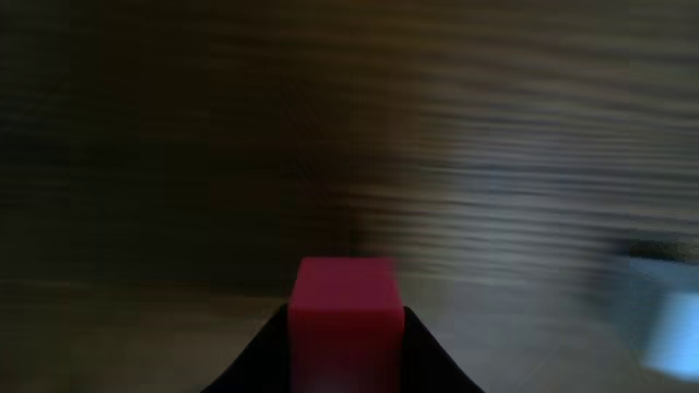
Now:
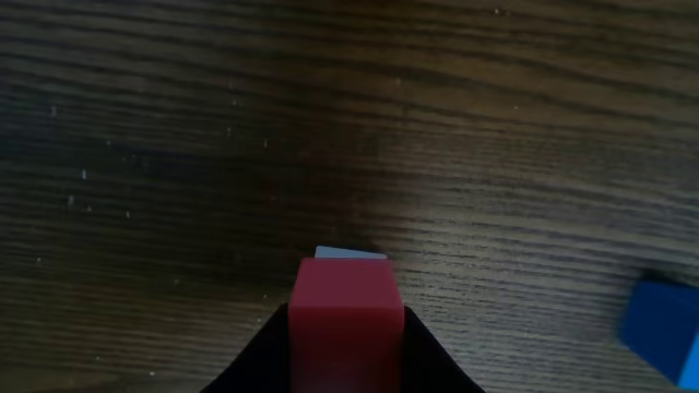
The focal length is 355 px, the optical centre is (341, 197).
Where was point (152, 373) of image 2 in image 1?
out of view
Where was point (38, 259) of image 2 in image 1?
hidden
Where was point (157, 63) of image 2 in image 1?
[487, 67]
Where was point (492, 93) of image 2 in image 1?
out of view
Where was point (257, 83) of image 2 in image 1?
[597, 86]
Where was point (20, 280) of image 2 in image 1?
hidden
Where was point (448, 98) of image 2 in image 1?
out of view
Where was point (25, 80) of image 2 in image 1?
[336, 91]
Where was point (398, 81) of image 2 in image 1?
out of view
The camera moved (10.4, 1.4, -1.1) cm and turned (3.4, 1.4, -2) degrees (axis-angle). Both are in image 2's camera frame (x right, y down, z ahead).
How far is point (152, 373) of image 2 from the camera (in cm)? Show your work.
Same point in image 1: out of view, so can't triangulate
Depth by eye ≈ 14.0 cm
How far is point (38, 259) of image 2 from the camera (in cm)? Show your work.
Same point in image 1: hidden, so can't triangulate
Depth by eye ≈ 13.1 cm
